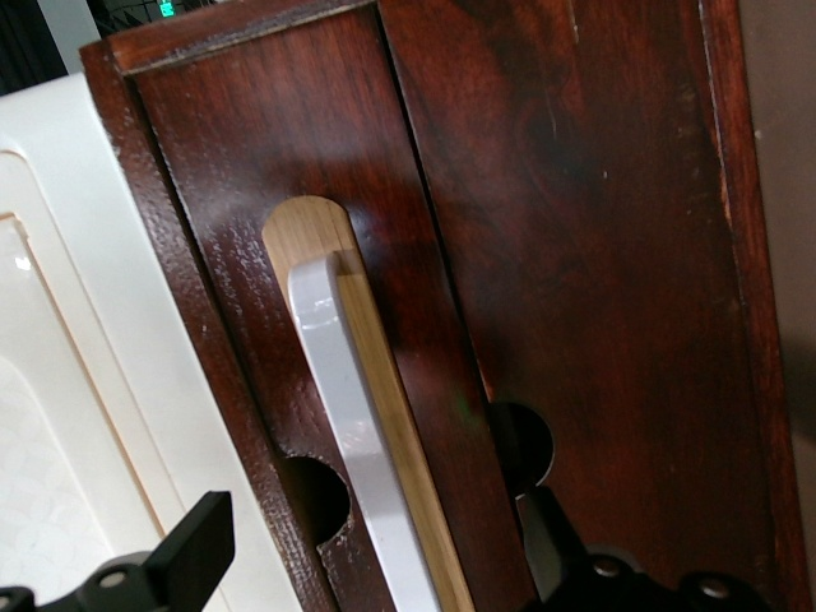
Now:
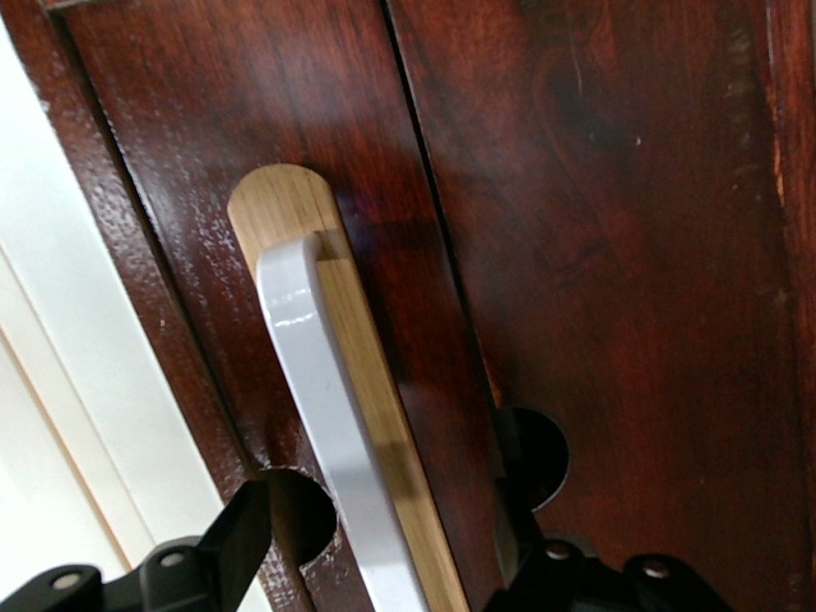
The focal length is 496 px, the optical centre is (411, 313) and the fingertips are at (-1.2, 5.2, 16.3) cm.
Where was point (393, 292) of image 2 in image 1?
[399, 302]
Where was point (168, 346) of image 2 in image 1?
[209, 348]
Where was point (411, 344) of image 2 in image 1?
[415, 347]
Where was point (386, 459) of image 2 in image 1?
[394, 447]
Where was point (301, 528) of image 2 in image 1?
[317, 511]
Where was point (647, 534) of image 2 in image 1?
[625, 518]
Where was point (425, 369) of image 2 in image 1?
[427, 367]
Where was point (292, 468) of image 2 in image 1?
[311, 456]
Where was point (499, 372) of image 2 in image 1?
[490, 372]
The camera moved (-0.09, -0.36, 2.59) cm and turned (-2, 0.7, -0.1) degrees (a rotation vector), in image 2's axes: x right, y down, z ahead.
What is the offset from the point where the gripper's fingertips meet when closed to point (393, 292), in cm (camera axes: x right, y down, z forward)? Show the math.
Match in image 1: (399, 302)
Lens distortion: small
With the camera's turn undone = (399, 302) rotated by (2, -0.7, 0.1) degrees = (393, 285)
Disparity in y = 285 - 292 = -7 px, too small to triangulate
Depth ~ 14.8 cm
Right of the camera = (x - centre x) * depth / focal length = (393 - 411) * 14.8 / 496 = -0.5 cm
Down from the camera = (y - centre y) * depth / focal length = (292 - 313) * 14.8 / 496 = -0.6 cm
From the fingertips = (right, down, depth) - fingertips = (-0.5, -0.6, 14.8) - (-1.2, 5.2, 16.3) = (0.7, -5.8, -1.5) cm
Between the fingers? no
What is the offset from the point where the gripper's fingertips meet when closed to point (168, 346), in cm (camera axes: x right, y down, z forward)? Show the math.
Match in image 1: (209, 348)
Lens distortion: small
With the camera's turn undone = (209, 348) rotated by (2, -0.7, 0.1) degrees = (202, 330)
Disparity in x = 202 - 168 = 34 px
Pixels from centre = 202 - 411 = -209 px
Depth = (focal length * move right - pixels from centre * move ahead) / disparity = (496 * (-0.09) - (-209) * 2.59) / 34 = (-44.64 - (-541.31)) / 34 = 496.67 / 34 = 14.6 cm
Right of the camera = (x - centre x) * depth / focal length = (168 - 411) * 14.6 / 496 = -7.2 cm
Down from the camera = (y - centre y) * depth / focal length = (346 - 313) * 14.6 / 496 = 1.0 cm
From the fingertips = (right, down, depth) - fingertips = (-7.2, 1.0, 14.6) - (-1.2, 5.2, 16.3) = (-6.0, -4.2, -1.7) cm
Between the fingers? no
